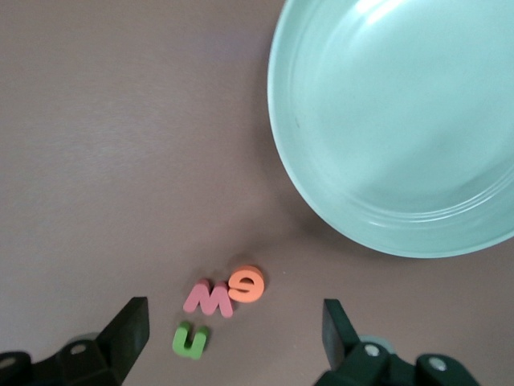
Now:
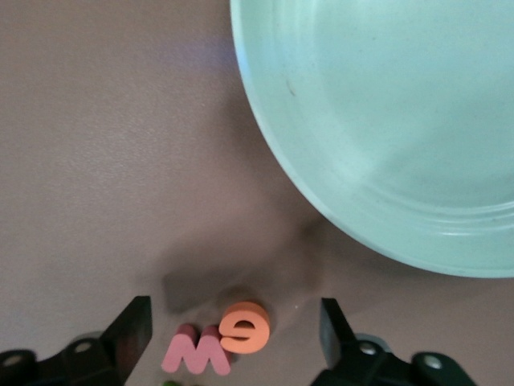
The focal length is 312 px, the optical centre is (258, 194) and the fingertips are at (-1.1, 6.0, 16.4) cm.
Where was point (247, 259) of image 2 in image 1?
[254, 235]
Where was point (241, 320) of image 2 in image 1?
[245, 277]
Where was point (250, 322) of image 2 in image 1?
[251, 279]
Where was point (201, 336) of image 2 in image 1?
[214, 287]
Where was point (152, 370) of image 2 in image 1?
[173, 311]
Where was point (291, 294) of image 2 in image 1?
[281, 263]
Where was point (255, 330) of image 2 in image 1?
[254, 286]
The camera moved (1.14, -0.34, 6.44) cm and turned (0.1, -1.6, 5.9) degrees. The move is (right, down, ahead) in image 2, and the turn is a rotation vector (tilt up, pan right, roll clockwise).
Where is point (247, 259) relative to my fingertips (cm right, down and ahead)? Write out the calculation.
Match in image 1: (254, 235)
Lens distortion: small
With the camera's turn undone = (254, 235) rotated by (-0.1, 1.6, -5.9) degrees = (267, 235)
Parallax in y = 235 − 259 = -24 px
Pixels from centre = 235 − 194 = 41 px
Depth = (focal length × move down − pixels from centre × move ahead) / parallax = (312 × (-0.34) − 41 × 6.44) / (-24) = (-106.08 − 264.04) / (-24) = -370.12 / (-24) = 15.4 cm
Right of the camera = (x − centre x) × depth / focal length = (247 − 258) × 15.4 / 312 = -0.5 cm
Down from the camera = (y − centre y) × depth / focal length = (259 − 194) × 15.4 / 312 = 3.2 cm
From the fingertips = (right, down, depth) − fingertips = (-0.5, 3.2, 15.4) − (-1.1, 6.0, 16.4) = (0.6, -2.8, -1.0) cm
Would closing now pinch that exact spot? no
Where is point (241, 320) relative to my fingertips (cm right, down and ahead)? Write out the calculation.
Match in image 1: (245, 277)
Lens distortion: small
With the camera's turn undone = (245, 277) rotated by (-0.1, 1.6, -5.9) degrees = (262, 278)
Parallax in y = 278 − 320 = -42 px
Pixels from centre = 278 − 194 = 84 px
Depth = (focal length × move down − pixels from centre × move ahead) / parallax = (312 × (-0.34) − 84 × 6.44) / (-42) = (-106.08 − 540.96) / (-42) = -647.04 / (-42) = 15.4 cm
Right of the camera = (x − centre x) × depth / focal length = (241 − 258) × 15.4 / 312 = -0.8 cm
Down from the camera = (y − centre y) × depth / focal length = (320 − 194) × 15.4 / 312 = 6.2 cm
From the fingertips = (right, down, depth) − fingertips = (-0.8, 6.2, 15.4) − (-1.1, 6.0, 16.4) = (0.3, 0.2, -1.0) cm
Would closing now pinch that exact spot? yes
